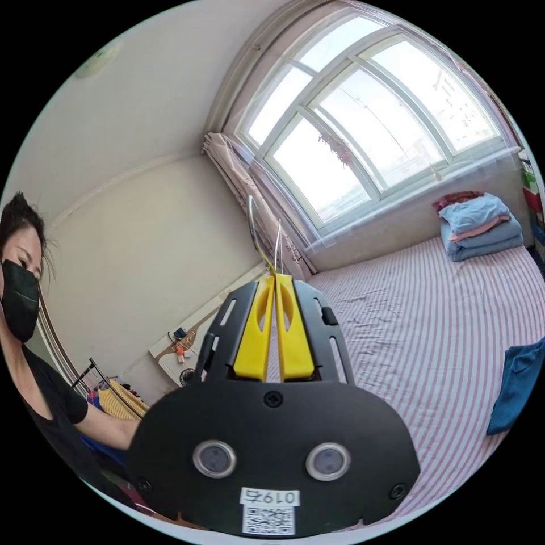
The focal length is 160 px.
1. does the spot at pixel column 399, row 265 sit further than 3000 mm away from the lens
no
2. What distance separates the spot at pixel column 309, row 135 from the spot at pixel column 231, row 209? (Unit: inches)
about 65.0 in
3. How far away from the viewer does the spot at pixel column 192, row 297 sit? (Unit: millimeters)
about 1967 mm
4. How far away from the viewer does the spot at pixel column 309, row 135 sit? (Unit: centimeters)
about 154.6 cm
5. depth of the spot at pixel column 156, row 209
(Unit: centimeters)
about 189.9 cm
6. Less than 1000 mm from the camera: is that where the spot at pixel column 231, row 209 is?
no
